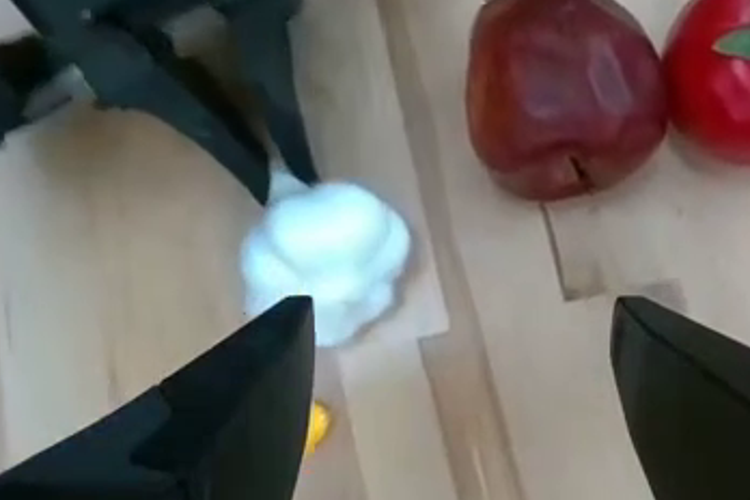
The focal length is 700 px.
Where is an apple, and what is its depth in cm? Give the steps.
Pixel: (563, 70)
Opposite edges: (465, 103), (658, 64)
Size in pixels = sqrt((658 - 465)^2 + (103 - 64)^2) = 197 px
True size ≈ 6.2 cm
Distance from the camera = focal length * true size / size in pixels = 700 * 6.2 / 197 = 22.0 cm
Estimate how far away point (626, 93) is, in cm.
21.6
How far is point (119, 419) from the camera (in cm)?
6.8
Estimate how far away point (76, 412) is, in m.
0.271
